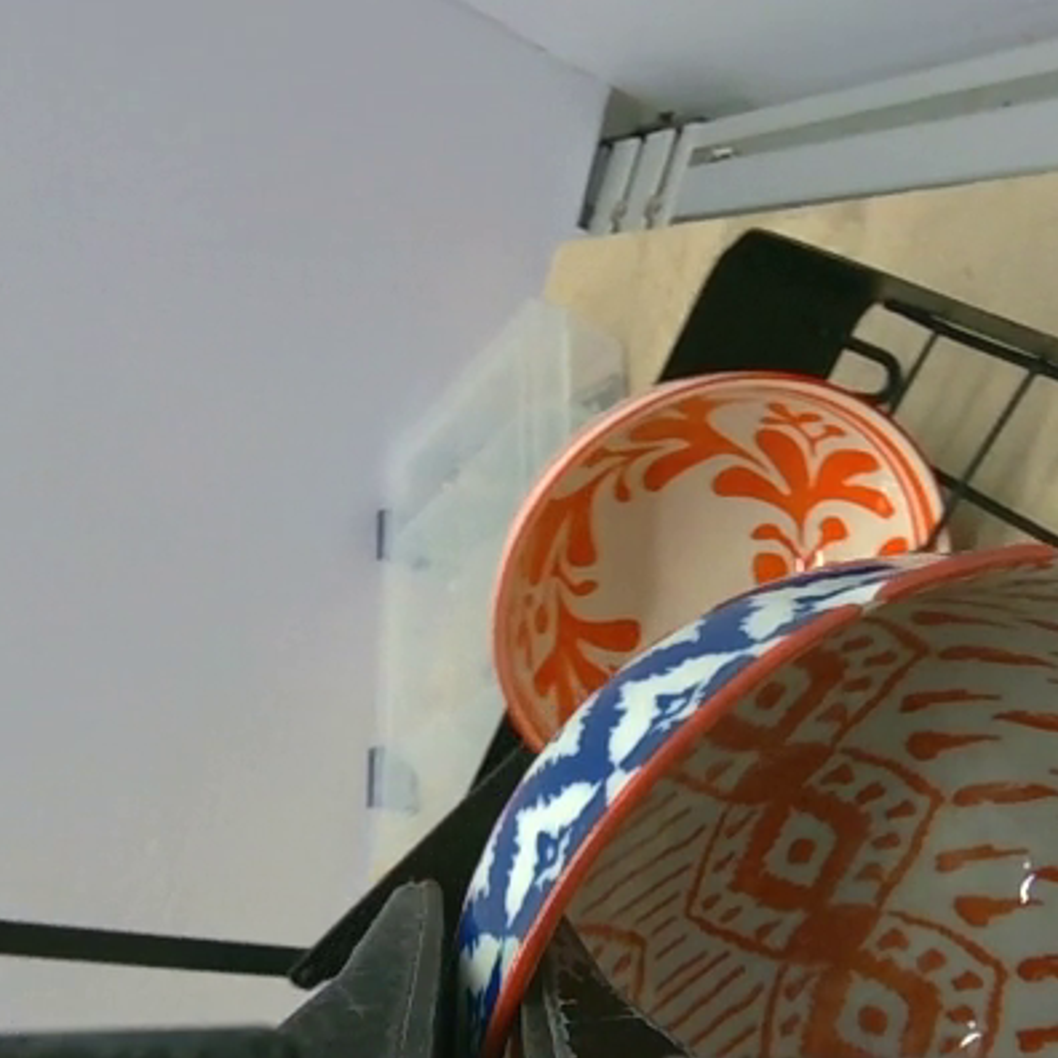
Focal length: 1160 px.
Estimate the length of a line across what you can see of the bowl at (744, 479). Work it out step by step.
True size ≈ 10.2 cm
Edges: (493, 619), (887, 416)
Apparent size = sqrt((887 - 493)^2 + (619 - 416)^2) = 443 px
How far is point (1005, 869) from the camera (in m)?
0.17
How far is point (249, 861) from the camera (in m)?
0.56
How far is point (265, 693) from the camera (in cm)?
54.4
